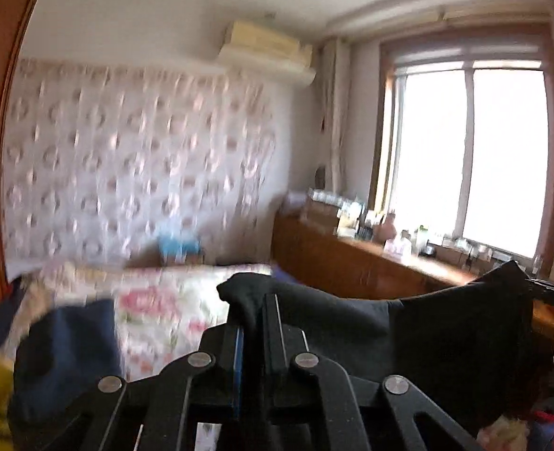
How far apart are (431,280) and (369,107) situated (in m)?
1.43

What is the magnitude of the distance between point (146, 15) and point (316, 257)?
7.298ft

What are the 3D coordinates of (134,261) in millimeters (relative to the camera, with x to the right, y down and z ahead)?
(-1047, 263, 1961)

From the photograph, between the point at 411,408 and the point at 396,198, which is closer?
the point at 411,408

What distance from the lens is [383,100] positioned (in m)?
1.99

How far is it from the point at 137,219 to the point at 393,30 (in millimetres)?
2428

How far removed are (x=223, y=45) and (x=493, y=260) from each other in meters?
2.24

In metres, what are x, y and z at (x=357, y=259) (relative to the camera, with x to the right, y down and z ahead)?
(0.510, 0.209, 1.793)

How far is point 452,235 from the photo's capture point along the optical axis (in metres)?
1.69

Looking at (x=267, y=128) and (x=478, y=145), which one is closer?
(x=478, y=145)

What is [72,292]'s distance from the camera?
1.01 meters

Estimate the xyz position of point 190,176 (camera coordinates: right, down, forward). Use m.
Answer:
(-0.638, -0.364, 2.073)

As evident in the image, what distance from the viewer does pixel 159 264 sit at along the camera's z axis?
206.7 centimetres

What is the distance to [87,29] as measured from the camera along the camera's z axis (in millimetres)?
1380

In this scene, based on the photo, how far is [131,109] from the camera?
5.659 ft

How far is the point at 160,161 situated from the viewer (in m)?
1.93

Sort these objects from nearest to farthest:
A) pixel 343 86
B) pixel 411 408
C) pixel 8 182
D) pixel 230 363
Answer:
pixel 411 408, pixel 230 363, pixel 8 182, pixel 343 86

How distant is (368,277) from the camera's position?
5.654 ft

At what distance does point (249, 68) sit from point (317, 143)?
0.91 metres

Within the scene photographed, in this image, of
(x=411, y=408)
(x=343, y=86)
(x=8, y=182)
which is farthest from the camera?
(x=343, y=86)

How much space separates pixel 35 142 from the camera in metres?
1.39

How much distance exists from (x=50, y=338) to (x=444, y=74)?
2.37 meters
